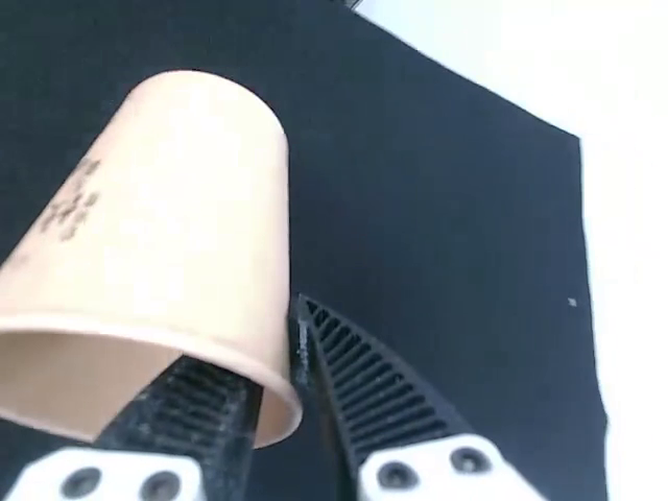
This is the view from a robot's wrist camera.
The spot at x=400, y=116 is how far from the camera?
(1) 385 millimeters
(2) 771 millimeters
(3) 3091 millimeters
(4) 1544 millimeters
(1) 385 millimeters
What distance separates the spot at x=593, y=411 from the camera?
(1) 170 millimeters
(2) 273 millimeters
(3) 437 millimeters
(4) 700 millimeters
(3) 437 millimeters
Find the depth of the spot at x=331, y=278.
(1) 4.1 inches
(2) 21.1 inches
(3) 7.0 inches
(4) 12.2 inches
(4) 12.2 inches
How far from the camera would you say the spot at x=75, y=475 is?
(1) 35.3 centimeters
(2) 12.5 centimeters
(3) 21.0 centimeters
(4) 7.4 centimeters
(4) 7.4 centimeters
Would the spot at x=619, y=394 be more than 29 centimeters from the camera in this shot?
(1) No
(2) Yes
(2) Yes
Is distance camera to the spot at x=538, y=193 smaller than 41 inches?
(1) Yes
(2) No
(1) Yes
